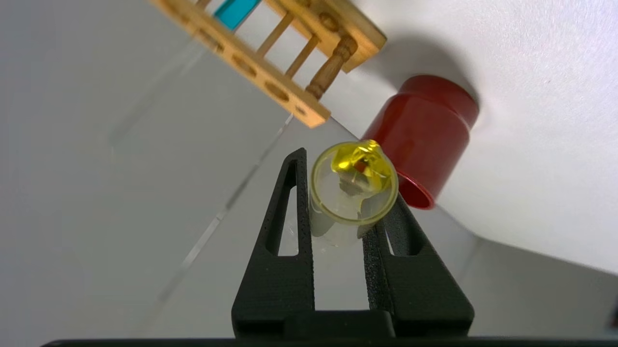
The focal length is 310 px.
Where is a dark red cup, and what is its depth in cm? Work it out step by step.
Location: (423, 122)
Endpoints: (377, 115), (458, 159)
Span in pixels = √((458 − 377)² + (159 − 115)²) = 92 px
Physical span ≈ 7.4 cm
Distance from the camera = focal length × physical span / span in pixels = 310 × 7.4 / 92 = 24.9 cm
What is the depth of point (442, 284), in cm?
7.3
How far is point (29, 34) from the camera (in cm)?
35.8
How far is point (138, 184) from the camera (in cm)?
40.1
